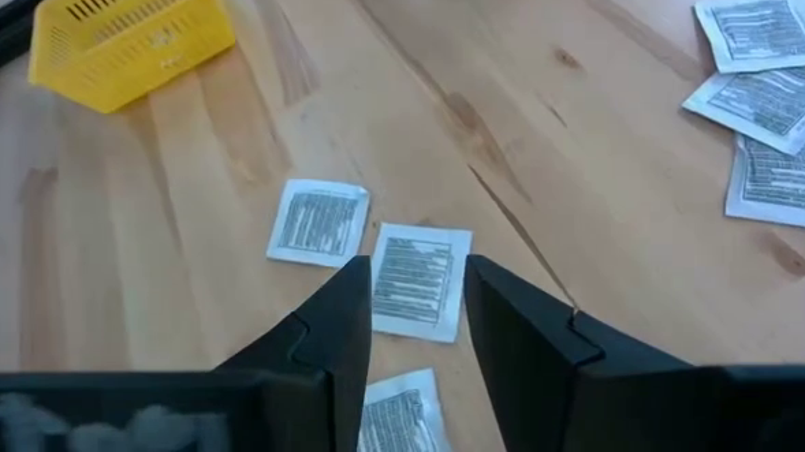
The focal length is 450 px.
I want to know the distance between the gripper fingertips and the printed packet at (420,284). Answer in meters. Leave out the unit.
0.114
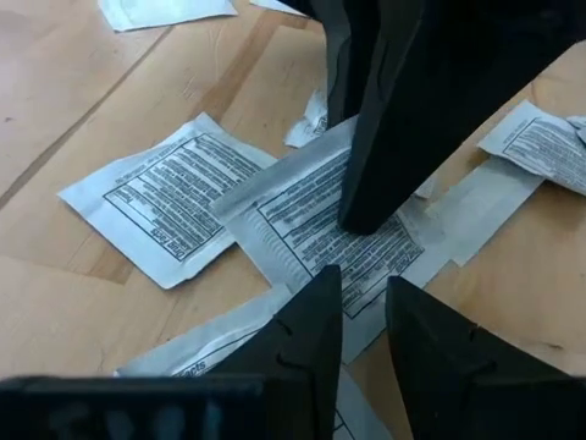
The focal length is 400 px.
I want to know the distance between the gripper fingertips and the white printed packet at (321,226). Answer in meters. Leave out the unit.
0.023
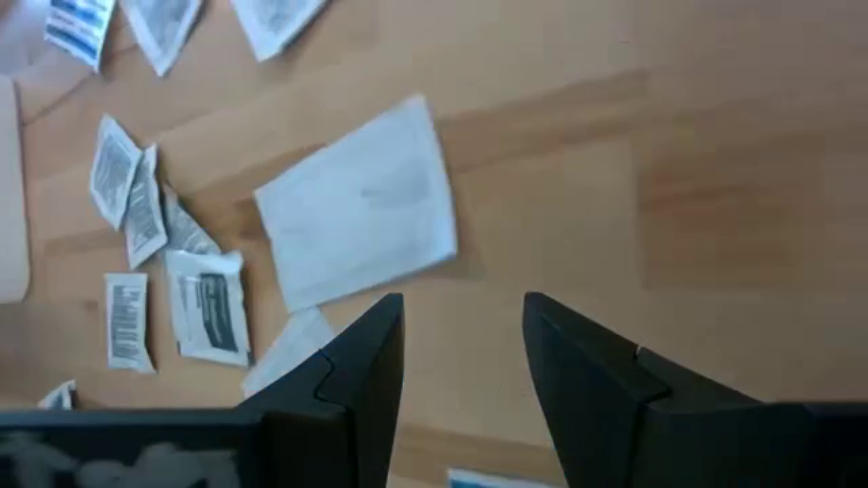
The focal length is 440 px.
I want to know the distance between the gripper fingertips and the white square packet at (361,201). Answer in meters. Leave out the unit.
0.062
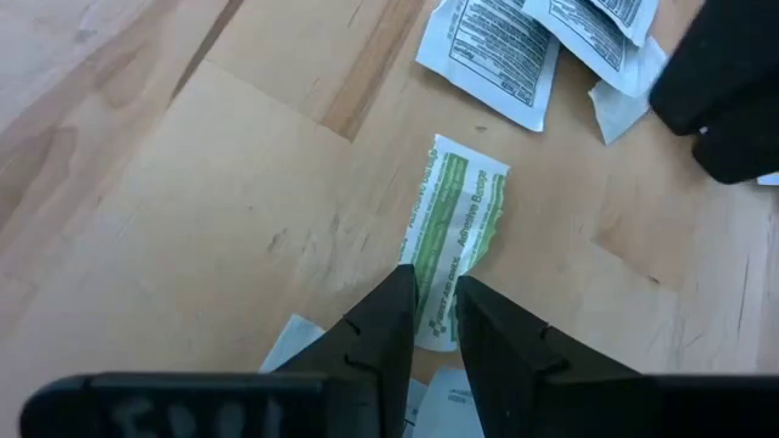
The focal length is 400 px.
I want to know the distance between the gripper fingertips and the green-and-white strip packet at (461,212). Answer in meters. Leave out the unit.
0.024
